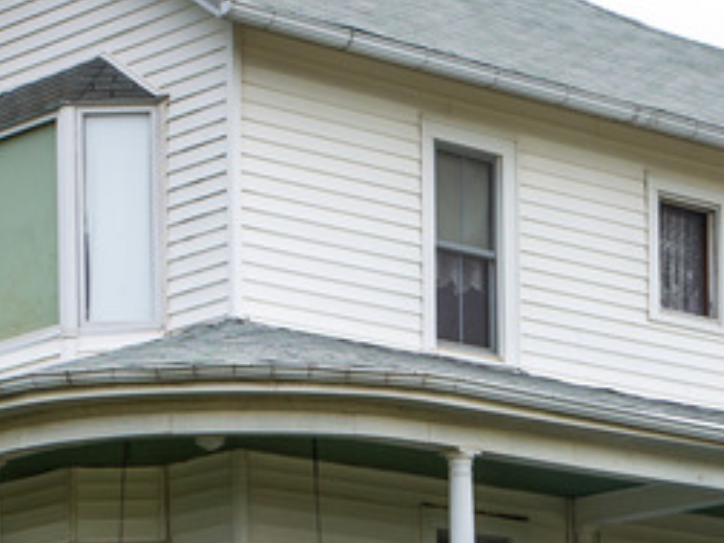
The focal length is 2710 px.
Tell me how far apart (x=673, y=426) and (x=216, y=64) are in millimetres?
3854

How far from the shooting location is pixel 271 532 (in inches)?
669

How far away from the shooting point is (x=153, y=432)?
50.7 feet

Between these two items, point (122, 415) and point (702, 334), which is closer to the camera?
point (122, 415)

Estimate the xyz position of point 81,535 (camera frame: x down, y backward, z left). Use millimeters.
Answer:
(1723, -17768, 1820)

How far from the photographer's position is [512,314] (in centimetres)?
1861

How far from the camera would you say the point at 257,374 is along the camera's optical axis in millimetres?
15117

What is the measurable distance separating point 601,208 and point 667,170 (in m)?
0.80

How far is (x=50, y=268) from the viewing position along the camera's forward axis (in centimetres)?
1809

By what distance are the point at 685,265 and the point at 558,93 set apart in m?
2.05

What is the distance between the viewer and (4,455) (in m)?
16.1

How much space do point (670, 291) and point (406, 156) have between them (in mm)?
2599

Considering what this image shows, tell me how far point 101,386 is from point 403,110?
13.1 ft

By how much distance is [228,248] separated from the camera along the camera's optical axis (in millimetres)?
17369

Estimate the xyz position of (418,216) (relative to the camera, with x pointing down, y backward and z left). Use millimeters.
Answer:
(-369, -18364, -379)

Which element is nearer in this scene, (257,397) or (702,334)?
(257,397)

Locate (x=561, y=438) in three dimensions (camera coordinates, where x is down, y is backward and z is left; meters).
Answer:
(1.01, -16.36, -1.21)

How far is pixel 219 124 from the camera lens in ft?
58.0

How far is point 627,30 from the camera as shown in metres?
23.0

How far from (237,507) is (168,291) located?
5.29 ft
